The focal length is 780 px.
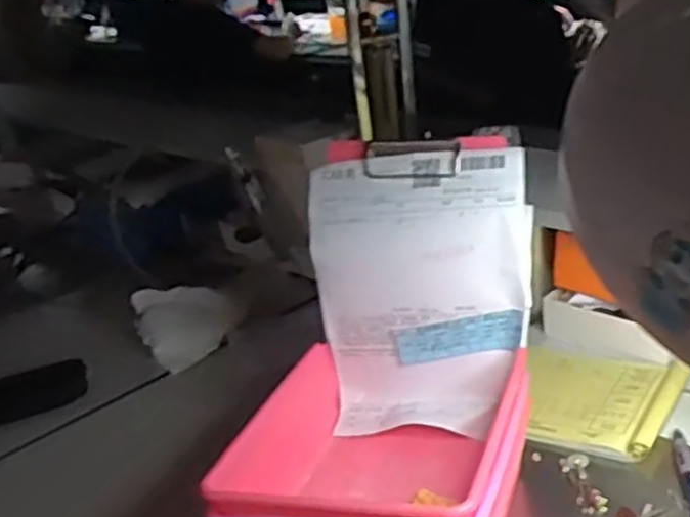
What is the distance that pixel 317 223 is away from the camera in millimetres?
551

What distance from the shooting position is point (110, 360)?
0.787 metres

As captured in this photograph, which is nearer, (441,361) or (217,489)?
(217,489)

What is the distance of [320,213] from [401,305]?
83 millimetres

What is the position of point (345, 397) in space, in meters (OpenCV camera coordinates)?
(0.001, 0.102, 0.573)

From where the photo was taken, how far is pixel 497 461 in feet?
1.375

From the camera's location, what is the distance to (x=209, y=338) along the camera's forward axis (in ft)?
2.580

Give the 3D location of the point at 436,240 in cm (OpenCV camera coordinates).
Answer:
(6.2, -1.2, 52.1)

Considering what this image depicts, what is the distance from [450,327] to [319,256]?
4.03 inches

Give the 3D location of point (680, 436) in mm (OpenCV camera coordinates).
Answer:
(246, 131, 536)

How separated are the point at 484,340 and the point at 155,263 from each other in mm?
587

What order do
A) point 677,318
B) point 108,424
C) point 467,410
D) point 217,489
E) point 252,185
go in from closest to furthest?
1. point 677,318
2. point 217,489
3. point 467,410
4. point 108,424
5. point 252,185

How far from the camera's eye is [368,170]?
540mm

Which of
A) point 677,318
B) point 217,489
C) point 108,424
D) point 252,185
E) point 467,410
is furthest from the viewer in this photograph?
point 252,185

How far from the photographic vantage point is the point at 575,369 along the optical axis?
0.643 metres

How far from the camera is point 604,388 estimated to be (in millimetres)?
611

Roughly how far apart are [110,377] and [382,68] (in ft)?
1.266

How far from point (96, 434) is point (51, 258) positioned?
1.439 ft

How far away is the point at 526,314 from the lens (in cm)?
50.6

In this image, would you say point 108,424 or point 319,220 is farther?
point 108,424

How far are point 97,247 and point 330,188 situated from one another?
26.91 inches

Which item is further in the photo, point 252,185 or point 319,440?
point 252,185

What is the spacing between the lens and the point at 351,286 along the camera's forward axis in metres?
0.547
